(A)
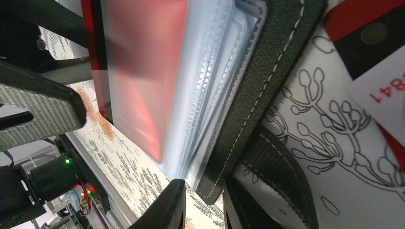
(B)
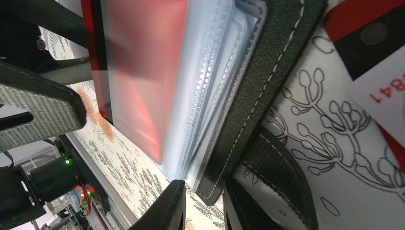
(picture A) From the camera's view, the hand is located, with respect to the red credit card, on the left.
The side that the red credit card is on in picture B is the right.
